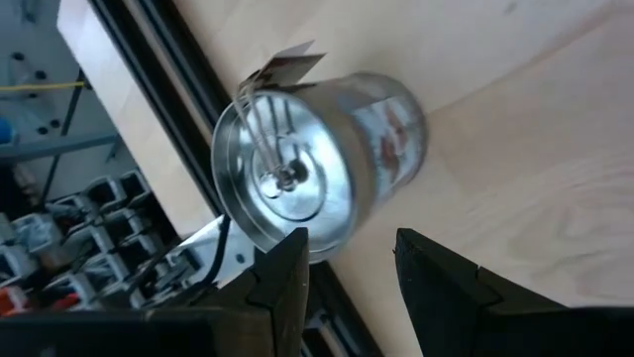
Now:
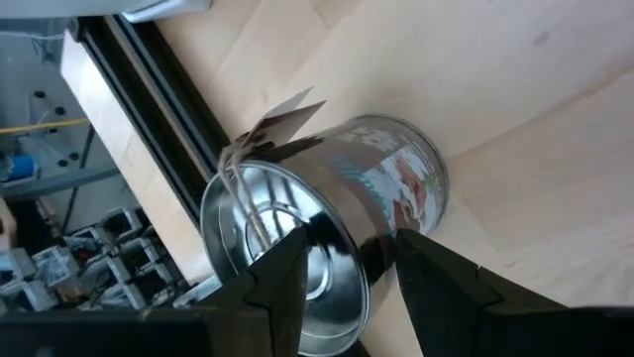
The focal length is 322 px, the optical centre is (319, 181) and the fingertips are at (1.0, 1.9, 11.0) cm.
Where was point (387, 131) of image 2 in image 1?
[379, 83]
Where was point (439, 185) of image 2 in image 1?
[419, 135]
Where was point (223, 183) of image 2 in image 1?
[236, 112]
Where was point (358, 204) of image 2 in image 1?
[352, 132]
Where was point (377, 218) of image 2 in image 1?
[366, 146]
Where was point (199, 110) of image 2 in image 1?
[201, 65]
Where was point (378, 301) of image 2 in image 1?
[362, 220]
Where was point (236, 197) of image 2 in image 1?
[247, 123]
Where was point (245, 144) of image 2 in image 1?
[256, 79]
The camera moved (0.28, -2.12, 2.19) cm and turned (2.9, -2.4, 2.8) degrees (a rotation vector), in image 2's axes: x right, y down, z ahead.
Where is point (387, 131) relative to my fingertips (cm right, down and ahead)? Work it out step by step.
Same point in image 1: (379, 83)
Lens distortion: small
Without the rotation = (379, 83) rotated by (-2.9, 2.4, -2.8) degrees = (388, 97)
Shift in y = 97 - 131 = -34 px
Pixels from centre = 97 - 181 = -84 px
Depth = (focal length * move down - pixels from centre * move ahead) / shift = (322 * (-2.12) - (-84) * 2.19) / (-34) = (-682.64 - (-183.96)) / (-34) = -498.68 / (-34) = 14.7 cm
Right of the camera = (x - centre x) * depth / focal length = (387 - 319) * 14.7 / 322 = 3.1 cm
Down from the camera = (y - centre y) * depth / focal length = (131 - 181) * 14.7 / 322 = -2.3 cm
From the fingertips = (right, down, depth) - fingertips = (3.1, -2.3, 14.7) - (1.0, 1.9, 11.0) = (2.1, -4.2, 3.7) cm
Between the fingers? no
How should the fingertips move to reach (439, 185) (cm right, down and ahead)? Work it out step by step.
Same point in image 1: (419, 135)
Lens distortion: small
Without the rotation = (419, 135) rotated by (-2.9, 2.4, -2.8) degrees = (431, 146)
Shift in y = 146 - 185 = -39 px
Pixels from centre = 146 - 181 = -35 px
Depth = (focal length * move down - pixels from centre * move ahead) / shift = (322 * (-2.12) - (-35) * 2.19) / (-39) = (-682.64 - (-76.65)) / (-39) = -605.99 / (-39) = 15.5 cm
Right of the camera = (x - centre x) * depth / focal length = (439 - 319) * 15.5 / 322 = 5.8 cm
Down from the camera = (y - centre y) * depth / focal length = (185 - 181) * 15.5 / 322 = 0.2 cm
From the fingertips = (right, down, depth) - fingertips = (5.8, 0.2, 15.5) - (1.0, 1.9, 11.0) = (4.8, -1.7, 4.5) cm
Between the fingers? no
